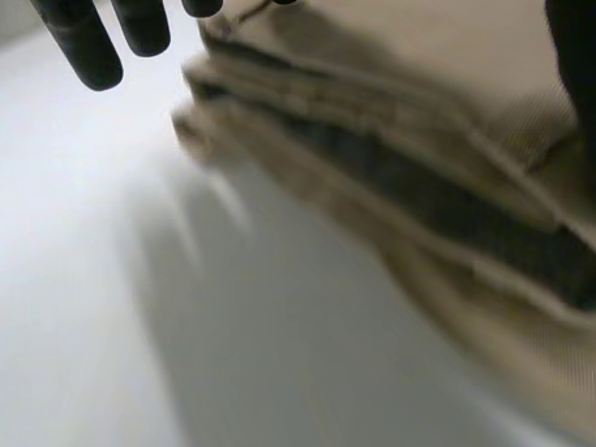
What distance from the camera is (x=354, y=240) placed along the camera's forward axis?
0.32 meters

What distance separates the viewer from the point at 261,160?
368 mm

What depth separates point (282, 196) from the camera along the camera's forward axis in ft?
1.16

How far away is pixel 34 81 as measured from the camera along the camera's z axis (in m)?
0.52

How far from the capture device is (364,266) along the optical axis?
0.31 metres

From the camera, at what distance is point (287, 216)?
13.37 inches

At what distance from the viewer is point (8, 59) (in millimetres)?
562
